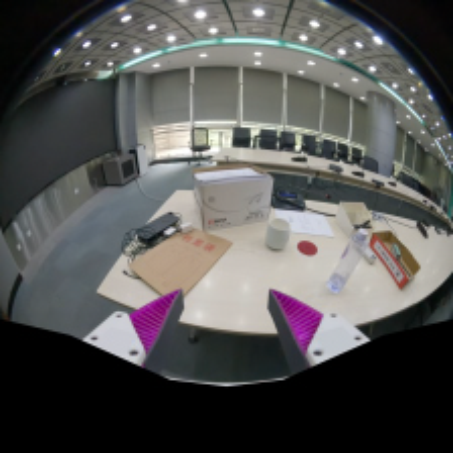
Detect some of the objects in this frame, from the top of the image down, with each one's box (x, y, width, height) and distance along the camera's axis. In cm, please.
1. black office chair: [233, 127, 18, 21]; 437.5 cm
2. black office chair: [190, 127, 20, 39]; 440.2 cm
3. black office chair: [255, 129, 22, 21]; 437.8 cm
4. black office chair: [279, 131, 16, 21]; 458.8 cm
5. black office chair: [301, 133, 17, 23]; 458.7 cm
6. black office chair: [322, 140, 14, 20]; 440.7 cm
7. black office chair: [338, 144, 12, 20]; 462.3 cm
8. black office chair: [352, 148, 10, 18]; 470.8 cm
9. white cardboard box: [194, 164, 79, 67]; 72.0 cm
10. white paper sheet: [194, 168, 69, 14]; 81.3 cm
11. beige box: [336, 202, 38, 37]; 77.6 cm
12. white paper sheet: [275, 210, 59, 27]; 83.4 cm
13. black power adapter: [138, 212, 42, 31]; 68.7 cm
14. white cup: [265, 218, 26, 33]; 61.8 cm
15. clear plastic bottle: [328, 229, 40, 64]; 40.6 cm
16. red coaster: [297, 241, 21, 16]; 68.0 cm

